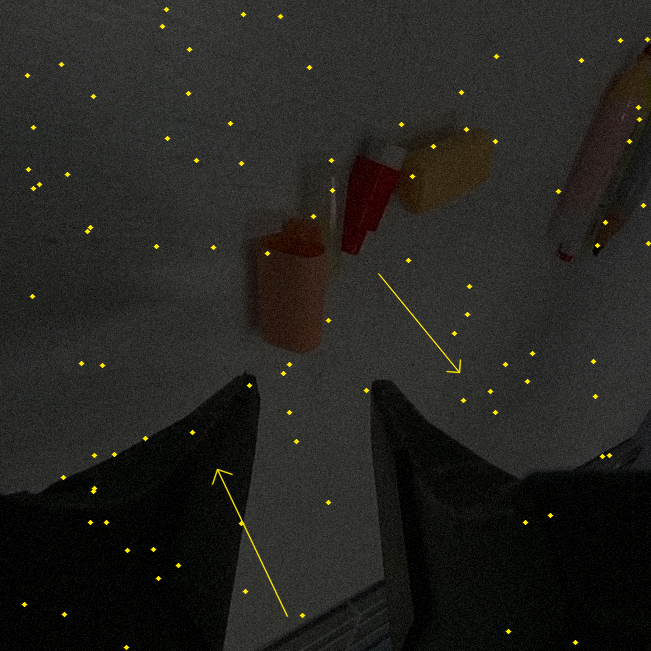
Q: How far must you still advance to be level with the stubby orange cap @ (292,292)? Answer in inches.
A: 1.6
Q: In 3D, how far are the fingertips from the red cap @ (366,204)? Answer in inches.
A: 2.9
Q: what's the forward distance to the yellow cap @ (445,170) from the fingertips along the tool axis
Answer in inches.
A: 3.4
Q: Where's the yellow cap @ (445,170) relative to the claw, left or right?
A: right
